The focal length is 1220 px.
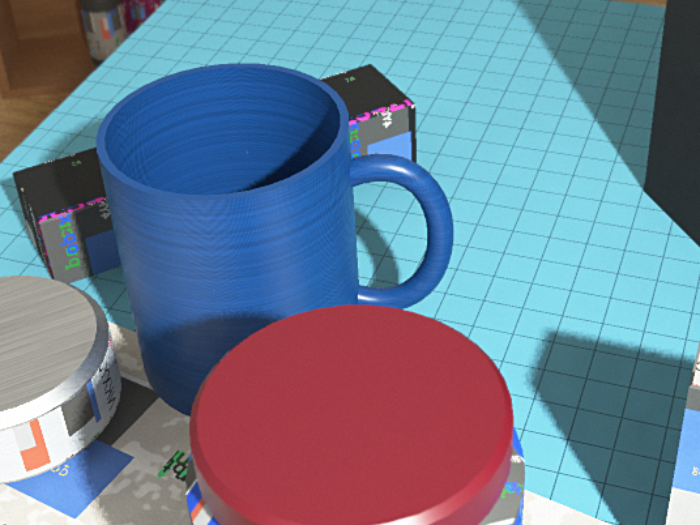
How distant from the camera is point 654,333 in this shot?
0.49 m

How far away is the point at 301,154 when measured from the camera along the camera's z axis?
47.7 centimetres

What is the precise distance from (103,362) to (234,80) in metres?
0.12

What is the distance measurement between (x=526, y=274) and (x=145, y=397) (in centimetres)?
17.0

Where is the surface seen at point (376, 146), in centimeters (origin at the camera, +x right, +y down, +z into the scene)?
(1.3, -5.5, 57.3)

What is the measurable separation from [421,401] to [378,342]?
0.02 m

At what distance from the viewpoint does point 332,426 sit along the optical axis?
274 mm

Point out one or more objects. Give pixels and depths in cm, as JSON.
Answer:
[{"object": "mug", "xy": [244, 239], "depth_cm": 40.5}]

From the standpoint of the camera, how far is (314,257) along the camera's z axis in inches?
16.70

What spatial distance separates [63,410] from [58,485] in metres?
0.03

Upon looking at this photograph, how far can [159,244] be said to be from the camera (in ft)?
1.35

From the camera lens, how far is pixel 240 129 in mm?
478

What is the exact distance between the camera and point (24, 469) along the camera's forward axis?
437 millimetres

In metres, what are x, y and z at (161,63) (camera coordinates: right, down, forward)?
(-0.106, -0.112, 0.684)

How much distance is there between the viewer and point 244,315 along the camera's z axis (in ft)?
1.40

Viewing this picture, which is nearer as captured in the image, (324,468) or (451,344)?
(324,468)
